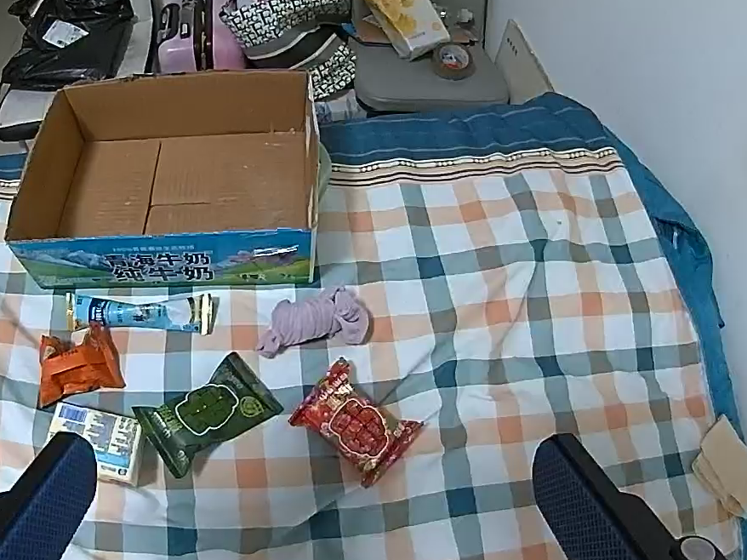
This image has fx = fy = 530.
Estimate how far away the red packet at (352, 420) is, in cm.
55.9
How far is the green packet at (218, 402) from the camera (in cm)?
57.2
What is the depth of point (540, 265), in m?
0.65
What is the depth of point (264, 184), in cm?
70.8
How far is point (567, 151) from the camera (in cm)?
75.9
